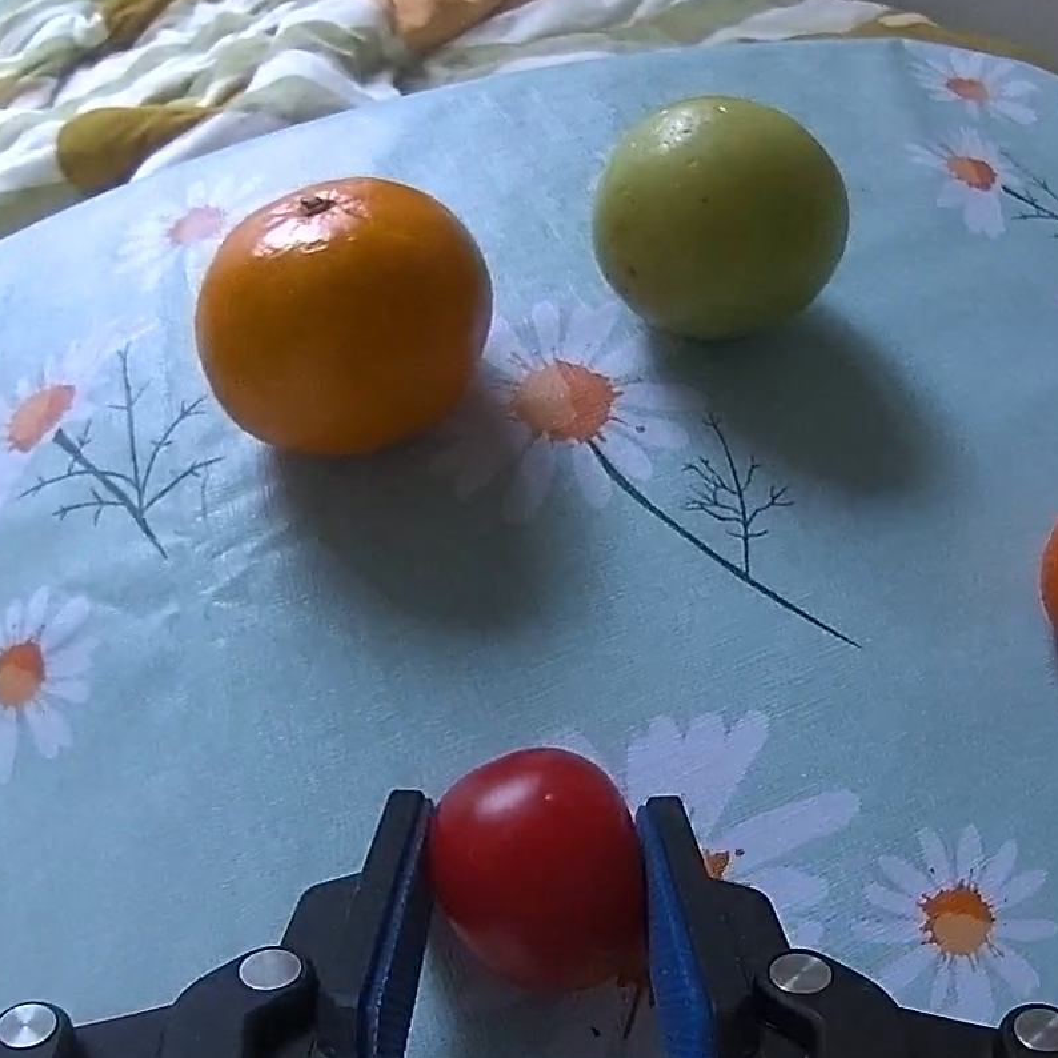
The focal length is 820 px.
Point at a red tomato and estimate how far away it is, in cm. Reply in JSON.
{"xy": [538, 873], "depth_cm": 10.3}
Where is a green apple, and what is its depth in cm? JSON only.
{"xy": [716, 205], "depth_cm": 14.2}
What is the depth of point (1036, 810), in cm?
12.6
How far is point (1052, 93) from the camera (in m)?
0.230
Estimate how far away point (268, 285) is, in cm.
13.0
